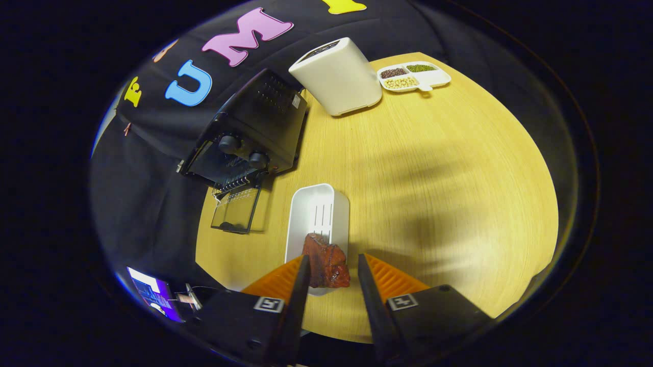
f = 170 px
Please tell me the depth of the worktop at (438,168) as seen from the camera.
Roughly 17.6 centimetres.
I'd like to know which is nearer the camera: the spot at pixel (428,256) or the white tray at (316,209).
The spot at pixel (428,256).
The toaster oven at (250,134) is how far from the white tray at (316,209)?
Roughly 17.0 centimetres.
70 centimetres — is the spot at pixel (310,118) closer than that to the camera? True or false?
True.
Compute the depth of the spot at pixel (196,146) in camera coordinates.
Roughly 22.3 centimetres.
Need to know the nearer one: the toaster oven at (250,134) or the spot at pixel (378,104).
The toaster oven at (250,134).
